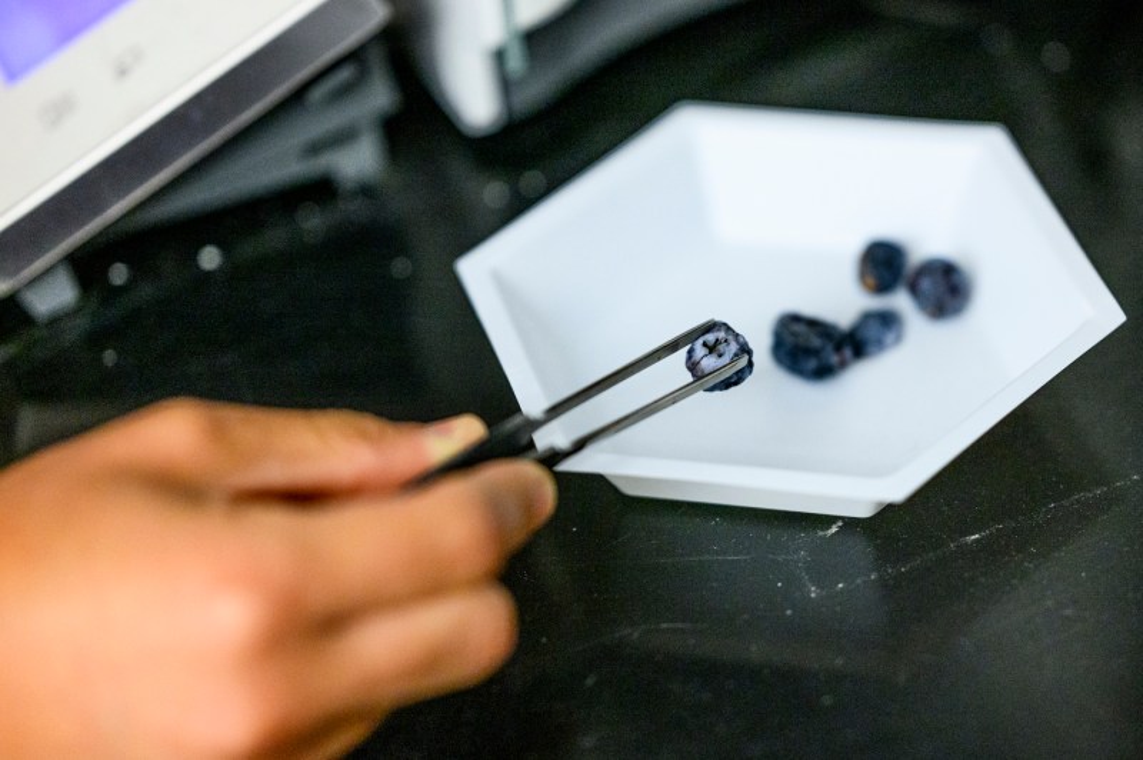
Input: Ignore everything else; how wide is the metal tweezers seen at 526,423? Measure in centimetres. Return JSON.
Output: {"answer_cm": 0.9}
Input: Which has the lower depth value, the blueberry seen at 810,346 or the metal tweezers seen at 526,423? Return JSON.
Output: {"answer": "metal tweezers"}
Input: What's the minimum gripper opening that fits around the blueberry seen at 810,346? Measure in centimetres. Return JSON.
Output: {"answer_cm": 1.2}
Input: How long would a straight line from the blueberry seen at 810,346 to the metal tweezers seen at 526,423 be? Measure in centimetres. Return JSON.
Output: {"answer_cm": 8.2}
